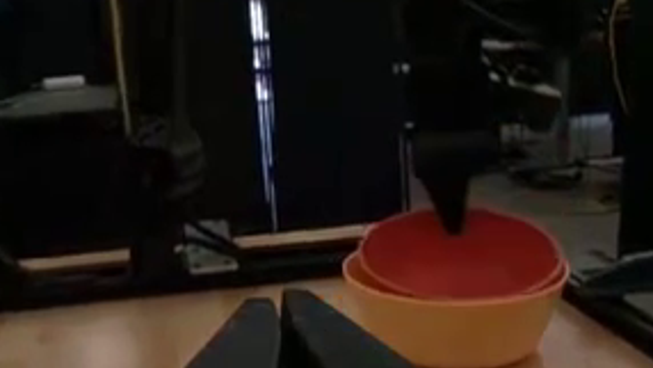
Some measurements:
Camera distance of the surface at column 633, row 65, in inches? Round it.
132
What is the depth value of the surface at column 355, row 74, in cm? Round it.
293
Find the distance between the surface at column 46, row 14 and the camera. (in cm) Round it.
140
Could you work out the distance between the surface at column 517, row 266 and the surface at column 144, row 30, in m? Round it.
0.39
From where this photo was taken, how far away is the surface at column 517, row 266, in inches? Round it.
25
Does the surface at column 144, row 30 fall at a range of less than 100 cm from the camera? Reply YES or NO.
YES
